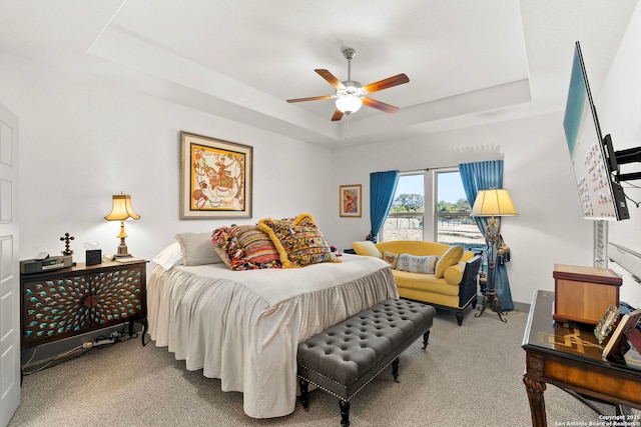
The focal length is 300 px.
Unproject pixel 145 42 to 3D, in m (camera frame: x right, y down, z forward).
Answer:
(-1.61, -1.58, 2.79)

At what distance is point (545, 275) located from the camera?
12.7ft

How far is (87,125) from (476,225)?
491 cm

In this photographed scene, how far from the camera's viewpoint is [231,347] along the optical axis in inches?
79.2

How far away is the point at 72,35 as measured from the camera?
7.41 ft

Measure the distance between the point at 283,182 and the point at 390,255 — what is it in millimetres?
2054

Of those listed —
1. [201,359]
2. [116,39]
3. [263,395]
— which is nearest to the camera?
[263,395]

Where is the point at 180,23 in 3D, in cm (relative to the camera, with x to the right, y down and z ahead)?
(-115, -157, 249)

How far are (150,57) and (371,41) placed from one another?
2068 mm

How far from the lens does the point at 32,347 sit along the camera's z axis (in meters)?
2.34

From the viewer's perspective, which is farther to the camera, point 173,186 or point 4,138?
point 173,186

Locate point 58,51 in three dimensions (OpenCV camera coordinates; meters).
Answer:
(-2.14, -1.33, 2.47)

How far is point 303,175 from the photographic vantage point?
537 centimetres

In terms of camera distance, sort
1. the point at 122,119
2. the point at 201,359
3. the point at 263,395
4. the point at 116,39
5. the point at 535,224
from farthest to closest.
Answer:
the point at 535,224 > the point at 122,119 > the point at 116,39 > the point at 201,359 > the point at 263,395

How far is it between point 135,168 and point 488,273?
4443 mm

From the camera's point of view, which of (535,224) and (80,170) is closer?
(80,170)

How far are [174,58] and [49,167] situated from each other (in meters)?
1.53

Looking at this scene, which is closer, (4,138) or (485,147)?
(4,138)

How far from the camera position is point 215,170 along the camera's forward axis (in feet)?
13.0

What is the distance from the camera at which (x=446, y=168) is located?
467cm

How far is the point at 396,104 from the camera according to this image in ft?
13.9

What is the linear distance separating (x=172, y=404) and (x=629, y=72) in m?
3.61

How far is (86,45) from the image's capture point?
7.86 feet
